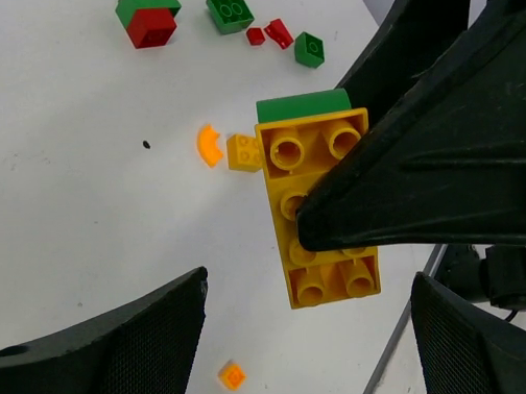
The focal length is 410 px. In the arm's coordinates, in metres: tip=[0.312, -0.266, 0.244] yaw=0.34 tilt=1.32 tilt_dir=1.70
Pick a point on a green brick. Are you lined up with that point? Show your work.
Green brick: pixel (304, 105)
Where the gripper would land if lowered straight down: (307, 277)
Offset right in the image ≈ -0.030 m
Offset up in the image ≈ 0.040 m
Image right, in the arm's axes = (cos(yaw), sin(yaw)) = (cos(0.34), sin(0.34)) = (0.943, 0.333)
Image up, in the arm's axes = (-sin(yaw), cos(yaw)) = (-0.333, 0.943)
Move = offset right × image right + offset up × image up = -0.030 × (0.943, 0.333) + 0.040 × (-0.333, 0.943) = (-0.042, 0.028) m
New position = tip + move = (0.312, -0.266) + (-0.042, 0.028) = (0.270, -0.238) m
Distance to move = √((-0.042)² + 0.028²) = 0.050 m
Lined up (within 0.02 m)? 0.050 ≥ 0.02, so no
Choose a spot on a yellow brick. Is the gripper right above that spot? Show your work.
Yellow brick: pixel (286, 174)
Where the gripper would land if lowered straight down: (307, 277)
Offset right in the image ≈ -0.032 m
Offset up in the image ≈ 0.018 m
Image right, in the arm's axes = (cos(yaw), sin(yaw)) = (cos(0.34), sin(0.34)) = (0.943, 0.333)
Image up, in the arm's axes = (-sin(yaw), cos(yaw)) = (-0.333, 0.943)
Move = offset right × image right + offset up × image up = -0.032 × (0.943, 0.333) + 0.018 × (-0.333, 0.943) = (-0.036, 0.006) m
New position = tip + move = (0.312, -0.266) + (-0.036, 0.006) = (0.276, -0.260) m
Distance to move = √((-0.036)² + 0.006²) = 0.036 m
Lined up (within 0.02 m)? 0.036 ≥ 0.02, so no
